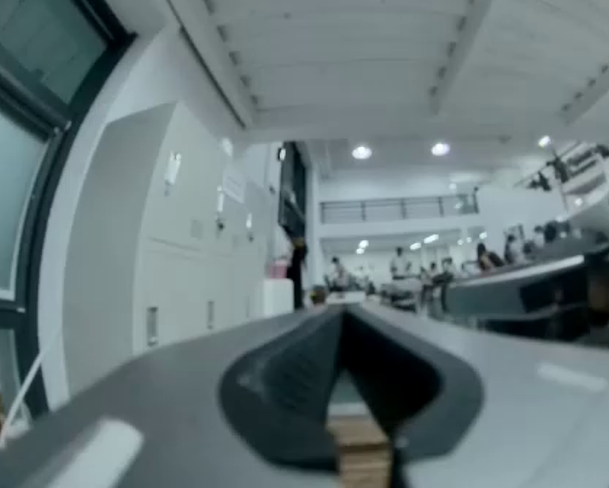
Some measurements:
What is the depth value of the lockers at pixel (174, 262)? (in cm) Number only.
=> 64.6
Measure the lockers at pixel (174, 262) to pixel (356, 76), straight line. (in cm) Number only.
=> 183.7
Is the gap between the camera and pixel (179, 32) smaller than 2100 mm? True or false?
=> true
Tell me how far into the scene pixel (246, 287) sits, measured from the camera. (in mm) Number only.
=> 1136
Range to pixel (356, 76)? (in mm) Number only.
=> 1445
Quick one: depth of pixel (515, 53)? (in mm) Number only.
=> 828
